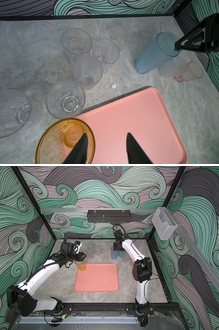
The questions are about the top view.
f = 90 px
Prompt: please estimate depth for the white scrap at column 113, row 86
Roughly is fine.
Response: 35 cm

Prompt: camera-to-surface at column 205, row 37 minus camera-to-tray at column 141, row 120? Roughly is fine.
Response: -13 cm

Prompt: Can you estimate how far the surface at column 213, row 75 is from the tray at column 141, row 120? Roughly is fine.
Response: 58 cm

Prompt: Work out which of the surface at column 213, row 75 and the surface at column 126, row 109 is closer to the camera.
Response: The surface at column 126, row 109

